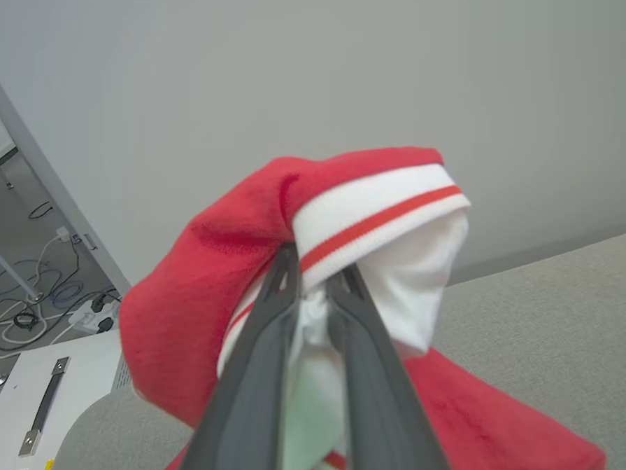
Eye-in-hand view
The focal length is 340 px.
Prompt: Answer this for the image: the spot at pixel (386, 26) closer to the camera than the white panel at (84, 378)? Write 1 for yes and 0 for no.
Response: 1

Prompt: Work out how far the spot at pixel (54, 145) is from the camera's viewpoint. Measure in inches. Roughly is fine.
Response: 18

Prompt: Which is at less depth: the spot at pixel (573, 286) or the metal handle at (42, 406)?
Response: spot at pixel (573, 286)

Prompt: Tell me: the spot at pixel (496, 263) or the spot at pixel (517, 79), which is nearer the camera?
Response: spot at pixel (517, 79)

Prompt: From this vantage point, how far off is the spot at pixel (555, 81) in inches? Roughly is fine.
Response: 20

